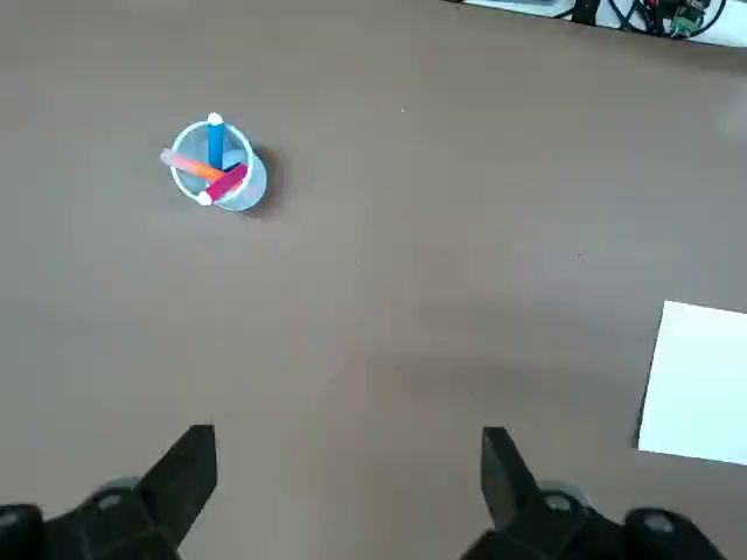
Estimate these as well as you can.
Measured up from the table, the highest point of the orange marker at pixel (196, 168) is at 10.4 cm.
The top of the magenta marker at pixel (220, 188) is 11.3 cm above the table.
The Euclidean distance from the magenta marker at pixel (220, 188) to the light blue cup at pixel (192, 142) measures 6.5 cm.
